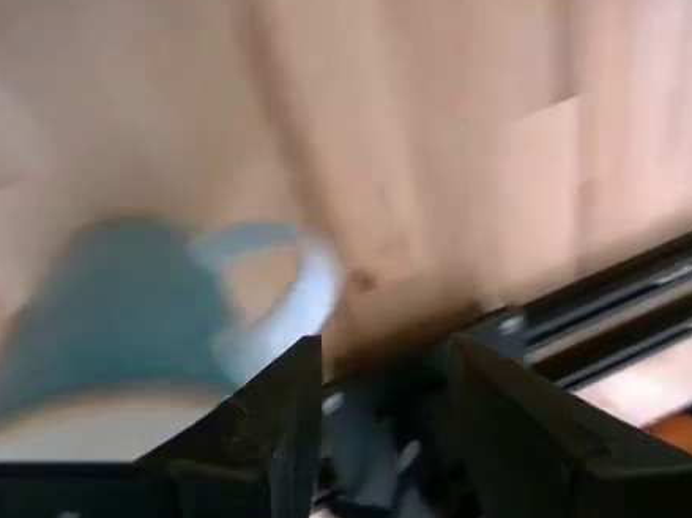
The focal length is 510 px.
Of pixel [2, 203] and pixel [136, 298], the shallower in depth is pixel [136, 298].
Of pixel [120, 33] and pixel [479, 183], the shallower in depth is pixel [120, 33].
Of pixel [70, 257] and pixel [399, 499], the shallower in depth is pixel [70, 257].
The estimated distance from pixel [427, 211] to pixel [70, 257] is 16.3 cm.
Between pixel [479, 183] and pixel [120, 33], the distance is 17.4 cm.
A straight line from pixel [399, 499] to pixel [2, 203] would be 25.6 cm long.
Measured from the camera, pixel [427, 211] is 26.0 cm away.
